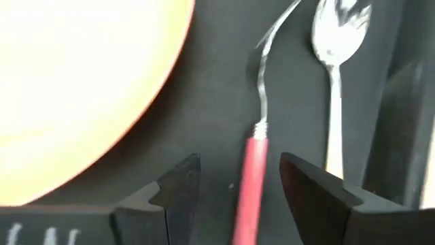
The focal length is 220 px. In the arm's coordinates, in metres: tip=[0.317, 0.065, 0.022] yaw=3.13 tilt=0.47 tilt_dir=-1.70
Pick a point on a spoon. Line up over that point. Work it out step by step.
Spoon: at (332, 55)
Spot straight below the gripper: (232, 158)
Offset right in the image ≈ 0.067 m
Offset up in the image ≈ 0.067 m
Image right, in the arm's axes = (cos(yaw), sin(yaw)) = (cos(3.13), sin(3.13)) = (-1.000, 0.012)
Image up, in the arm's axes = (-sin(yaw), cos(yaw)) = (-0.012, -1.000)
Move = offset right · image right + offset up · image up = 0.067 · (-1.000, 0.012) + 0.067 · (-0.012, -1.000) = (-0.068, -0.066) m
Target = tip + move = (0.317, 0.065) + (-0.068, -0.066) = (0.249, -0.001) m
Length of the move = √((-0.068)² + (-0.066)²) = 0.095 m
Lined up to begin with (within 0.02 m)? 0.095 ≥ 0.02, so no
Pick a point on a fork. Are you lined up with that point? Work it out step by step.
Fork: at (253, 169)
Spot straight below the gripper: (232, 158)
Offset right in the image ≈ 0.011 m
Offset up in the image ≈ -0.007 m
Image right, in the arm's axes = (cos(yaw), sin(yaw)) = (cos(3.13), sin(3.13)) = (-1.000, 0.012)
Image up, in the arm's axes = (-sin(yaw), cos(yaw)) = (-0.012, -1.000)
Move = offset right · image right + offset up · image up = 0.011 · (-1.000, 0.012) + (-0.007) · (-0.012, -1.000) = (-0.011, 0.007) m
Target = tip + move = (0.317, 0.065) + (-0.011, 0.007) = (0.306, 0.072) m
Length of the move = √((-0.011)² + 0.007²) = 0.013 m
Lined up (within 0.02 m)? 0.013 < 0.02, so yes
